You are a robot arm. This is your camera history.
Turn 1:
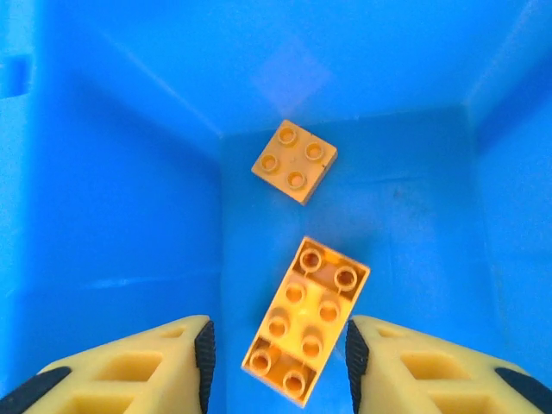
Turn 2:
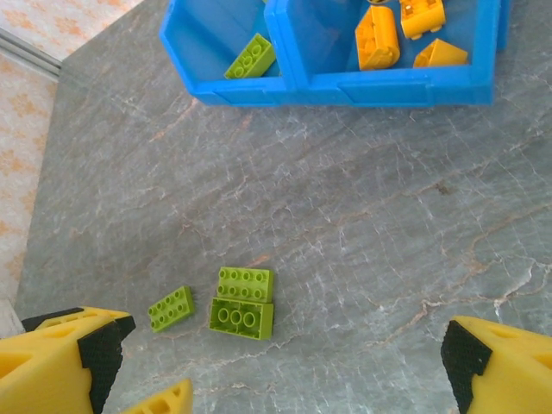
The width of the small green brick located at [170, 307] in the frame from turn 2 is 33 millimeters.
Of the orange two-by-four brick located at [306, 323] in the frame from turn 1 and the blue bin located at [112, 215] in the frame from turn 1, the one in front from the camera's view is the blue bin.
